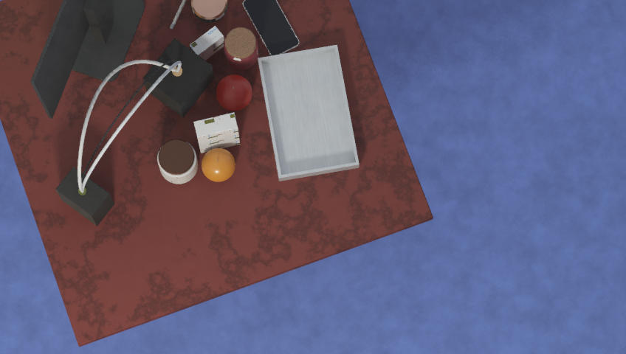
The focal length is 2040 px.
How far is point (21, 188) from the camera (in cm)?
540.8
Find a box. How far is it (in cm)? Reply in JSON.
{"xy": [217, 132], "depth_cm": 457.4}
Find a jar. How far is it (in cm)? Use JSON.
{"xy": [241, 49], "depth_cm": 467.3}
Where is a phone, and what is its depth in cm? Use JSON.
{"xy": [272, 26], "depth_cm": 478.7}
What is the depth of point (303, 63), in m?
4.77
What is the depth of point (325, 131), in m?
4.74
